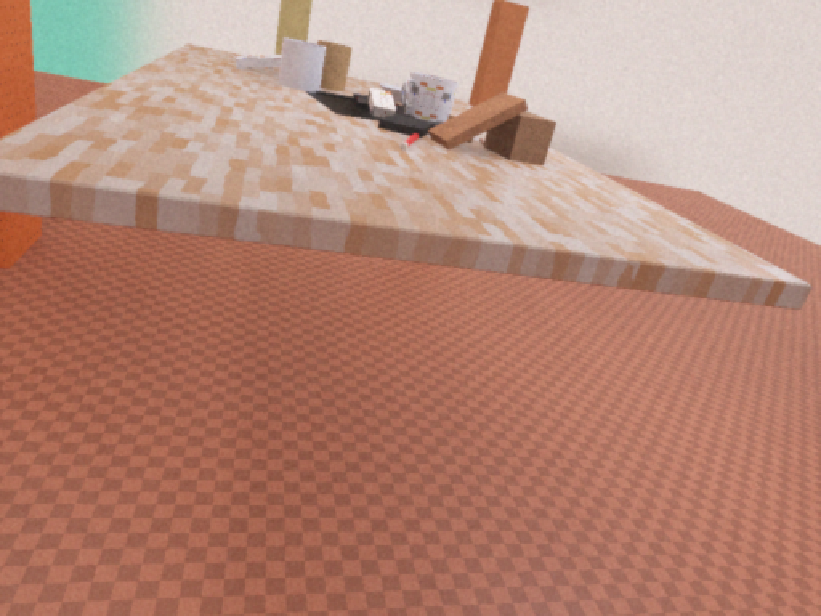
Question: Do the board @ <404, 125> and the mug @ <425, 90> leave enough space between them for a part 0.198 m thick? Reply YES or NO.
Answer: NO

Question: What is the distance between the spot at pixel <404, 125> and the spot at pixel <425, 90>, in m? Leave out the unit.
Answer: 0.246

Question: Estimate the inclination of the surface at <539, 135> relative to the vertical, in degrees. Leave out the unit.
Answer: 0

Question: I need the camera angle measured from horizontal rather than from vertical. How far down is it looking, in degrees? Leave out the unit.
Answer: 24

